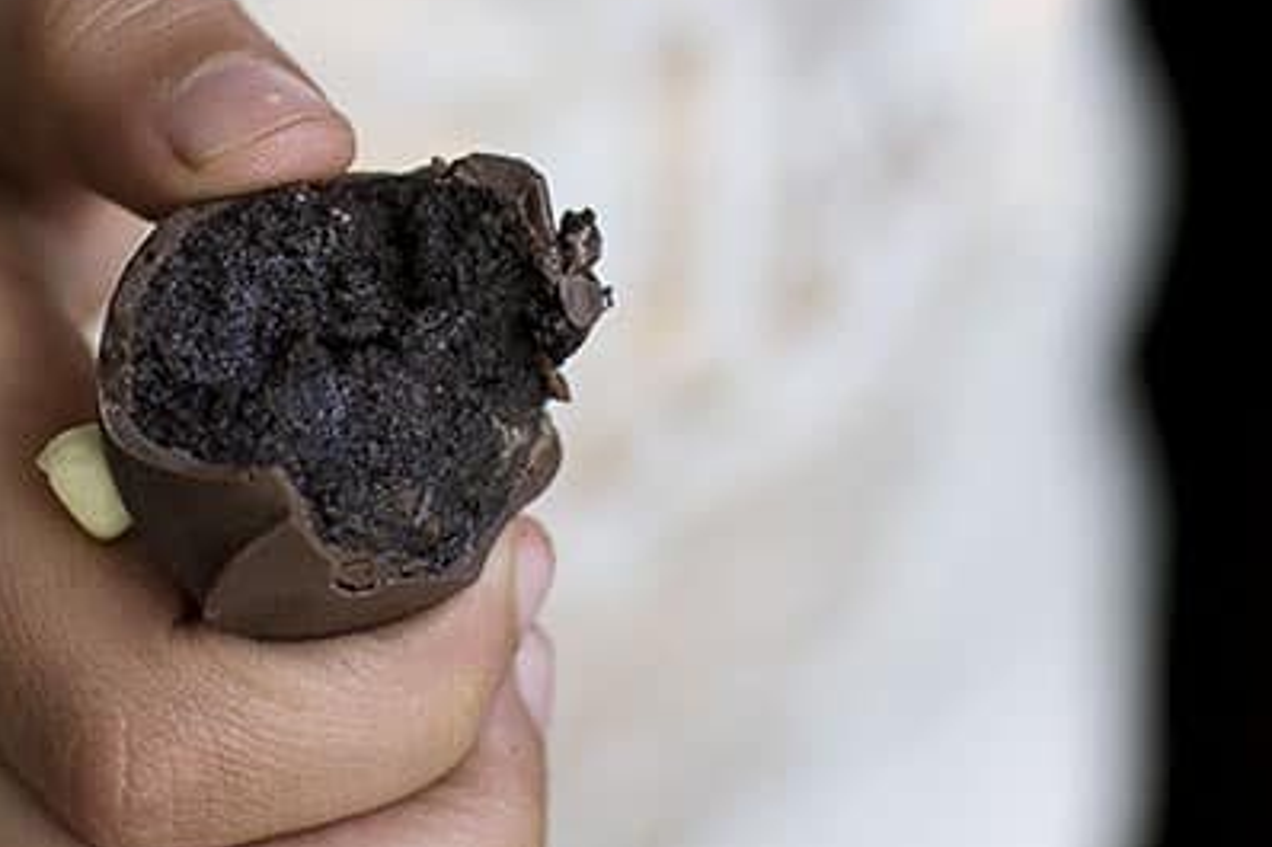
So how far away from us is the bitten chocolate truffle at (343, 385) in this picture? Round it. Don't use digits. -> Thirty-five centimetres.
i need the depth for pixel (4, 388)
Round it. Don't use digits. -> Thirty-eight centimetres.
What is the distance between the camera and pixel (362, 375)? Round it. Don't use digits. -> Thirty-five centimetres.
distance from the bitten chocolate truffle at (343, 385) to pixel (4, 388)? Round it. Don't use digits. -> Four centimetres.
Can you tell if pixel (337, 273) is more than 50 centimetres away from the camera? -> No.
